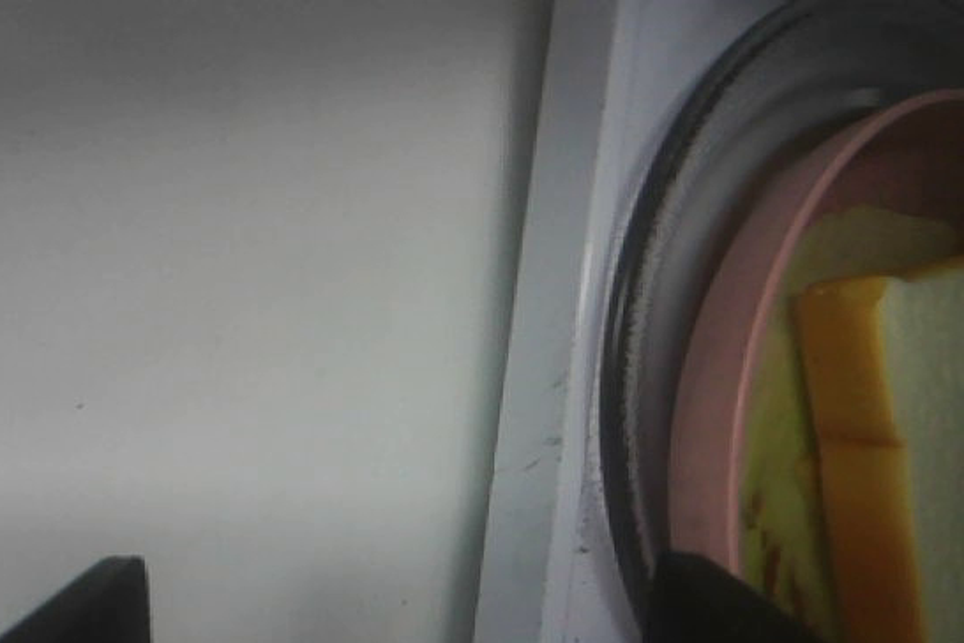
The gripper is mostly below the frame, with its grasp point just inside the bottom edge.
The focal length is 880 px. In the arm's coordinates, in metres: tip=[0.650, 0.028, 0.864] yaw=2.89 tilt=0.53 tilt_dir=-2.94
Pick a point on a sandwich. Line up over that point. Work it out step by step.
Sandwich: pixel (867, 444)
Where the gripper would land: (169, 455)
Offset right in the picture ≈ 0.144 m
Offset up in the picture ≈ 0.007 m
Picture right, in the arm's axes = (cos(yaw), sin(yaw)) = (cos(2.89), sin(2.89)) = (-0.969, 0.249)
Picture up, in the arm's axes = (-sin(yaw), cos(yaw)) = (-0.249, -0.969)
Move = offset right × picture right + offset up × picture up = 0.144 × (-0.969, 0.249) + 0.007 × (-0.249, -0.969) = (-0.141, 0.029) m
Target = tip + move = (0.650, 0.028) + (-0.141, 0.029) = (0.509, 0.057) m
Length of the move = √((-0.141)² + 0.029²) = 0.144 m
Lined up before moving (within 0.02 m)? 0.144 ≥ 0.02, so no
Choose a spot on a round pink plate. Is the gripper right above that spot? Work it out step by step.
Round pink plate: pixel (733, 371)
Where the gripper would land: (169, 455)
Offset right in the picture ≈ 0.112 m
Offset up in the picture ≈ 0.025 m
Picture right, in the arm's axes = (cos(yaw), sin(yaw)) = (cos(2.89), sin(2.89)) = (-0.969, 0.249)
Picture up, in the arm's axes = (-sin(yaw), cos(yaw)) = (-0.249, -0.969)
Move = offset right × picture right + offset up × picture up = 0.112 × (-0.969, 0.249) + 0.025 × (-0.249, -0.969) = (-0.115, 0.004) m
Target = tip + move = (0.650, 0.028) + (-0.115, 0.004) = (0.535, 0.032) m
Length of the move = √((-0.115)² + 0.004²) = 0.115 m
Lined up (within 0.02 m)? 0.115 ≥ 0.02, so no
